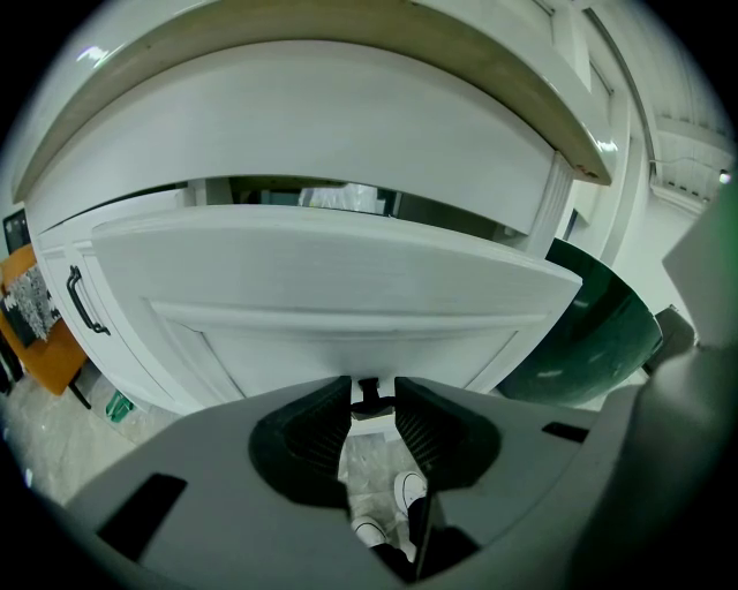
Please tell me the depth of the small black handle at (371, 400) as seen from the camera.
9.8 centimetres from the camera.
What is the distance between the camera and pixel (427, 347)?
It's 9.7 centimetres away.
Which one is farther, camera-wise: the white drawer at (323, 288) or pixel (309, 365)?
Pixel (309, 365) lies farther out.
Check whether the distance from the camera to pixel (484, 311) exceeds 6.8 centimetres.
Yes
Tell me the distance from the viewpoint to pixel (393, 255).
About 6.7 centimetres.
Work out how far pixel (424, 289) is from the camera's viewpoint.
Its depth is about 7.8 centimetres.
What's the range from the camera to pixel (271, 396)?
6.5 centimetres, roughly.
